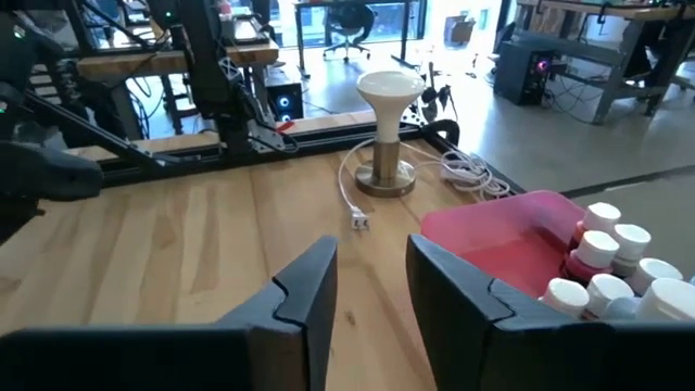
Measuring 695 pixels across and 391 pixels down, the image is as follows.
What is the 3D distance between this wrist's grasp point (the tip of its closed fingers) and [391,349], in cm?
25.9

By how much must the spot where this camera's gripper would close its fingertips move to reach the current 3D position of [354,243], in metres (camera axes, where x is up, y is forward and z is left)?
(-0.048, 0.347, -0.001)

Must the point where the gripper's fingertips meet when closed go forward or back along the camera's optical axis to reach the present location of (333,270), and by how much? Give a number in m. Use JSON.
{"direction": "back", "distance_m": 0.021}

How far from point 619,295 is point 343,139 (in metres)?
0.504

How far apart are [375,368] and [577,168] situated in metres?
2.503

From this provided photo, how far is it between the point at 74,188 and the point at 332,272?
24.0 centimetres

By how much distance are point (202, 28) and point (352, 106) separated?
2.867m

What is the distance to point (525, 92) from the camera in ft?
10.679

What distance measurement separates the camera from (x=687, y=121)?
2.861 m

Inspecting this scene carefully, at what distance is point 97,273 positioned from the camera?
0.418 metres

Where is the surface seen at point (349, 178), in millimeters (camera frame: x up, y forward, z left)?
(22, 592, -6)

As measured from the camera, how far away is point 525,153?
2.496 meters

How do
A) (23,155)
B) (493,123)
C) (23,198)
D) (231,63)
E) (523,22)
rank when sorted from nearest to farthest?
1. (23,155)
2. (23,198)
3. (231,63)
4. (493,123)
5. (523,22)

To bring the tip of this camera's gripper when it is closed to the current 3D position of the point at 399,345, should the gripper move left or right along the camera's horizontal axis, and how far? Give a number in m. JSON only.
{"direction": "right", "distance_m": 0.040}

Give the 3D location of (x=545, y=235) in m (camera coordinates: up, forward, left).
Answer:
(-0.055, 0.446, -0.254)

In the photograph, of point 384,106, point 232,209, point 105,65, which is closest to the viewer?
point 384,106

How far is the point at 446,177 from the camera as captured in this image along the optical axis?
1.868 feet

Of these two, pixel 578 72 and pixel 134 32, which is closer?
pixel 134 32

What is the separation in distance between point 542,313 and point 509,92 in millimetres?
3778

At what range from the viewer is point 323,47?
15.742 feet

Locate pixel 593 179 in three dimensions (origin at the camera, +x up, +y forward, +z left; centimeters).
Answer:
(7.5, 218.0, -154.3)

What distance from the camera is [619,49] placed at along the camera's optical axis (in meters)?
2.685

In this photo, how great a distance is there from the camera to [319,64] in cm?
463.4

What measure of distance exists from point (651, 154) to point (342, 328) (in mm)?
2984

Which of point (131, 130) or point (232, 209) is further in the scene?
point (131, 130)

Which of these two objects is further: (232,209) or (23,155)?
(232,209)

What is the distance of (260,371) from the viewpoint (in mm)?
35
